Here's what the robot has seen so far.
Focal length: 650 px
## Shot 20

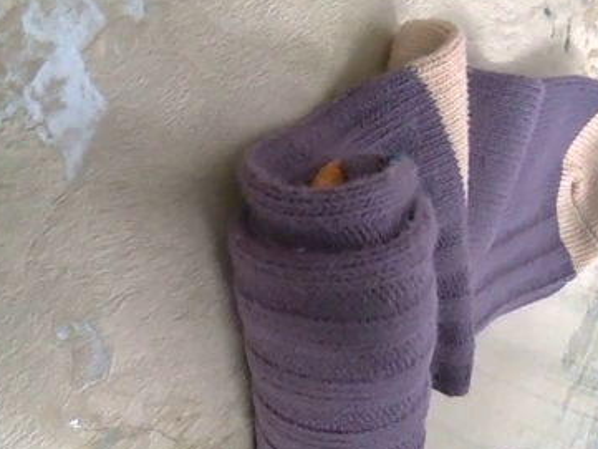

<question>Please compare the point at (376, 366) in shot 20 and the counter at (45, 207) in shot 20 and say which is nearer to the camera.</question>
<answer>the counter at (45, 207) in shot 20</answer>
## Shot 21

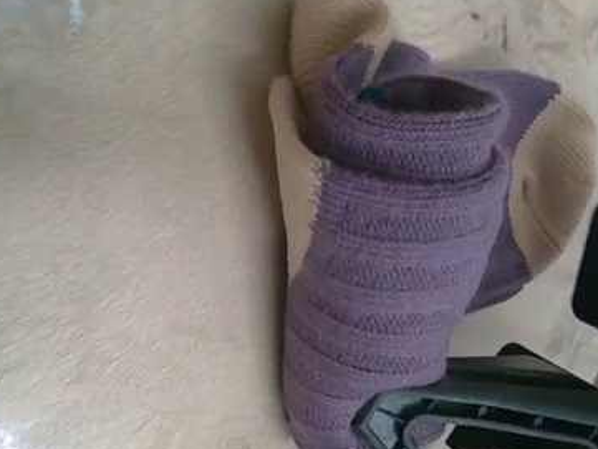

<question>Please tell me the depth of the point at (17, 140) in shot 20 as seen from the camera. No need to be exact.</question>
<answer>9 cm</answer>
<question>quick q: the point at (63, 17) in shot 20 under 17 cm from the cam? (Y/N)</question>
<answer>Y</answer>
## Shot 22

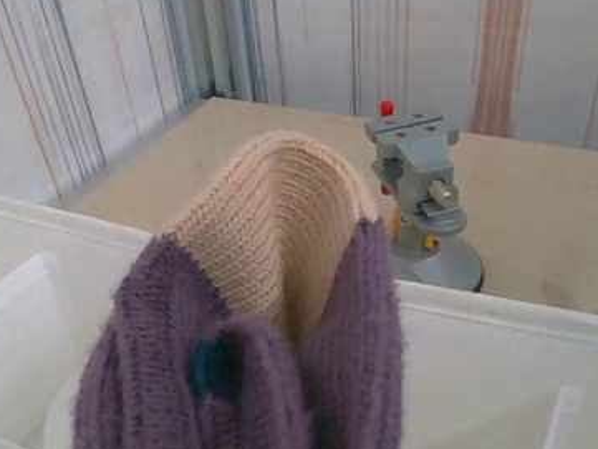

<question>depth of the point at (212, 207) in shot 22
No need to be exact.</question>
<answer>9 cm</answer>
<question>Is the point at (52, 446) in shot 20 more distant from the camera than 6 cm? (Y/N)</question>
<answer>Y</answer>
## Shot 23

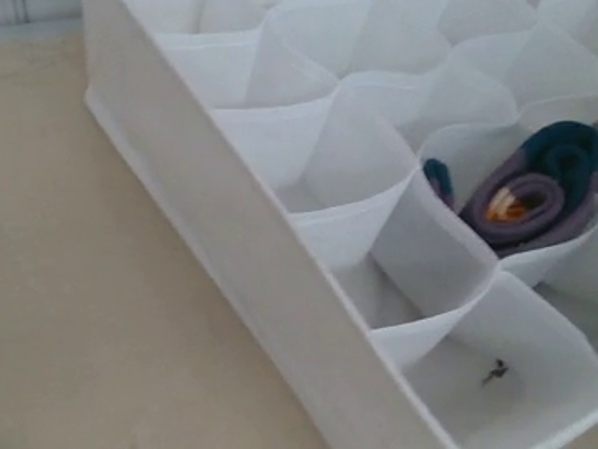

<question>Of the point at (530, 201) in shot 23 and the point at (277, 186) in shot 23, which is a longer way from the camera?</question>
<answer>the point at (277, 186) in shot 23</answer>
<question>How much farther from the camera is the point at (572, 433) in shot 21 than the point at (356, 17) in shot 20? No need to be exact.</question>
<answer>3 cm</answer>
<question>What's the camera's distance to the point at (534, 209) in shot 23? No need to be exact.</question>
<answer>32 cm</answer>
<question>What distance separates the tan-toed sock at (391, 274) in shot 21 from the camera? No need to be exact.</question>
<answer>14 cm</answer>
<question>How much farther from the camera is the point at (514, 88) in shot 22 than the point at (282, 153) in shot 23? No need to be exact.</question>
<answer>17 cm</answer>
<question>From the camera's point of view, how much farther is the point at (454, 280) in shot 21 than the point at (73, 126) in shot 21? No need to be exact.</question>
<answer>4 cm</answer>
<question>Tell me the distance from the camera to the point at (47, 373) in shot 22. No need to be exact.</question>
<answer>25 cm</answer>
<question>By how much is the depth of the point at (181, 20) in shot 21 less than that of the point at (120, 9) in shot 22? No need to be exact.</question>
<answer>39 cm</answer>
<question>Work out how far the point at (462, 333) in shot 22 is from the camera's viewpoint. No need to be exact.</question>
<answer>19 cm</answer>
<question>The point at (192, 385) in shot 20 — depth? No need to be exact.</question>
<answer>13 cm</answer>
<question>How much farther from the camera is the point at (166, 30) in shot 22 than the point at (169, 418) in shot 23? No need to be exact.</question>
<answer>26 cm</answer>
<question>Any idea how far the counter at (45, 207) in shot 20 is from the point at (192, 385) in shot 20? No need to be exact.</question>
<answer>5 cm</answer>
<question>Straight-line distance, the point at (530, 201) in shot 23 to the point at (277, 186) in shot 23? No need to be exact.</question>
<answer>14 cm</answer>
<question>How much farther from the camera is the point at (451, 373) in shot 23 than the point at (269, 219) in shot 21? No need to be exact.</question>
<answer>20 cm</answer>
